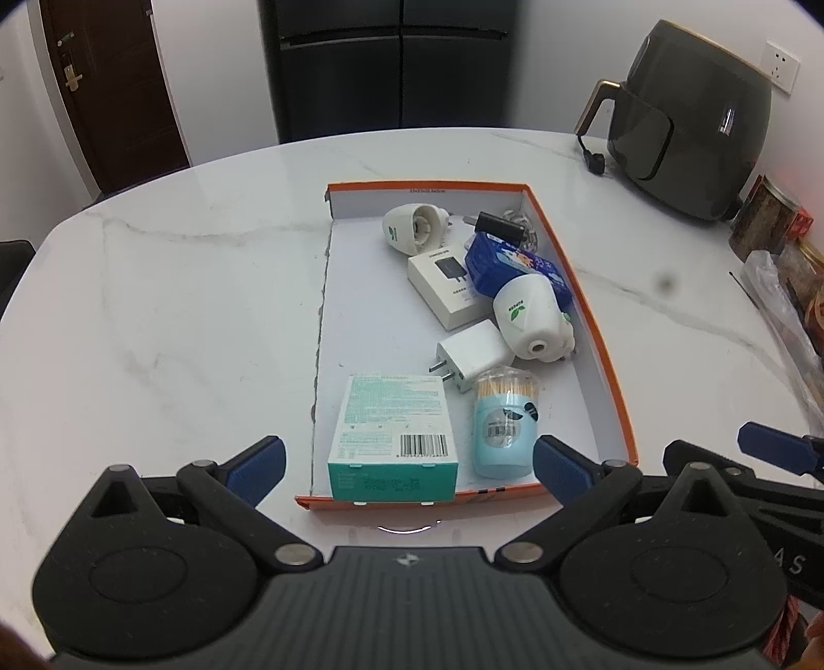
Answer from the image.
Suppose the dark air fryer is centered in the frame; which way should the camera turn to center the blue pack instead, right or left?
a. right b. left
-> b.
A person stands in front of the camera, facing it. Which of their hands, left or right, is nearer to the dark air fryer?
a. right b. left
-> b.
